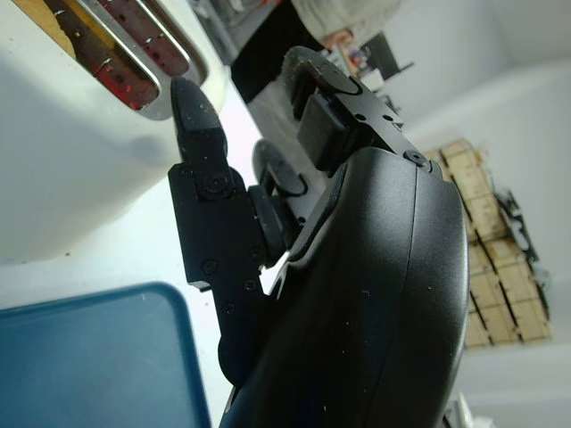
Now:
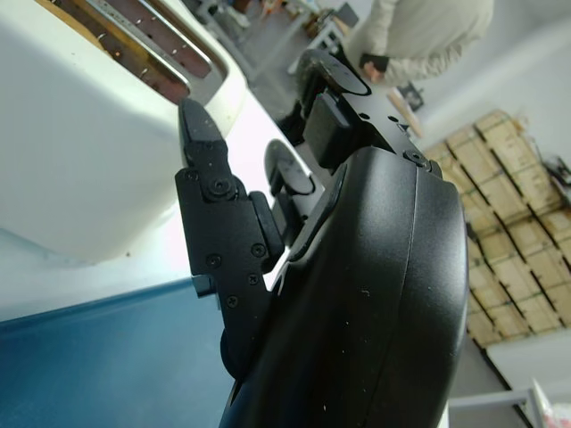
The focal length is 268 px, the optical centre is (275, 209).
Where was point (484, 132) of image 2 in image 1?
[447, 158]
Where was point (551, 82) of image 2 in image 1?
[515, 121]
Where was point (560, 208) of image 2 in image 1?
[503, 237]
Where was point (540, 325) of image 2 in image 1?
[471, 340]
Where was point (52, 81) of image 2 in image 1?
out of view
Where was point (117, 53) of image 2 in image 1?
[77, 34]
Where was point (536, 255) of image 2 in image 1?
[476, 277]
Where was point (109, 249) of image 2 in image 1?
[43, 250]
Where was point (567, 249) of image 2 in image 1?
[504, 275]
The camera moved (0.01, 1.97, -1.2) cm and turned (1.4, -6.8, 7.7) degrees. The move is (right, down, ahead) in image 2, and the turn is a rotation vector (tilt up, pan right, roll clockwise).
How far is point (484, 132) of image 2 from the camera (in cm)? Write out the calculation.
Match in image 1: (447, 158)
Lens distortion: small
Corrected for the turn = (447, 158) rotated by (-1.4, 6.8, -7.7) degrees = (486, 134)
Shift in x = 486 − 484 = 2 px, too small to triangulate
Estimated depth ≈ 223.1 cm
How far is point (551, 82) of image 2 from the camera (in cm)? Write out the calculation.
Match in image 1: (515, 121)
Lens distortion: too large to triangulate
Estimated depth ≈ 219.0 cm
